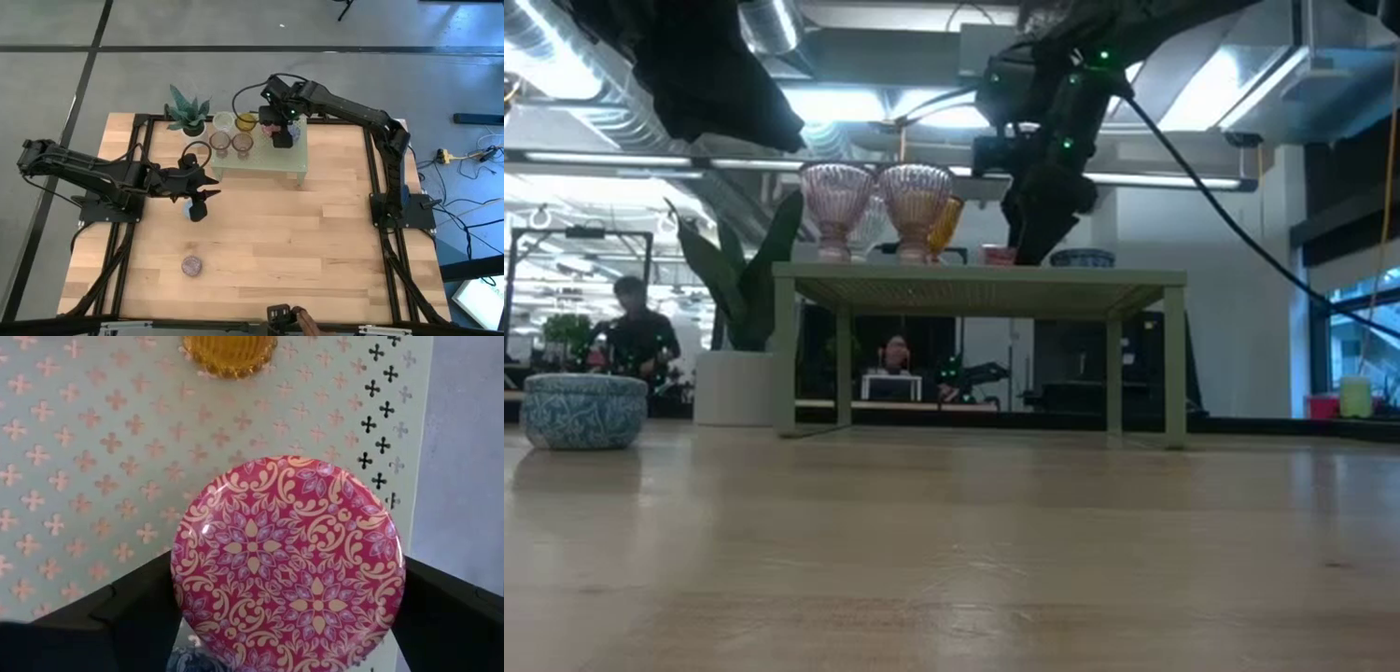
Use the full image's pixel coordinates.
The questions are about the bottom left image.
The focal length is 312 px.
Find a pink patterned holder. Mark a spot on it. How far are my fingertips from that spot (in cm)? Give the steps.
Where the fingertips would meet: at (286, 560), depth ≈ 10.9 cm
Pink patterned holder: at (288, 566), depth ≈ 7.6 cm
Ahead = object depth − fingertip depth = 7.6 − 10.9 = -3.3 cm
Right of the fingertips ≈ -0.3 cm
Down from the fingertips ≈ -0.4 cm
Straight-line distance = √(ahead² + right² + down²) = √((-3.3)² + (-0.3)² + (-0.4)²) = 3.3 cm
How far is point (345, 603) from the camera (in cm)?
7.4
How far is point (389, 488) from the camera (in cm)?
14.1
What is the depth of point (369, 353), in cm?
13.7
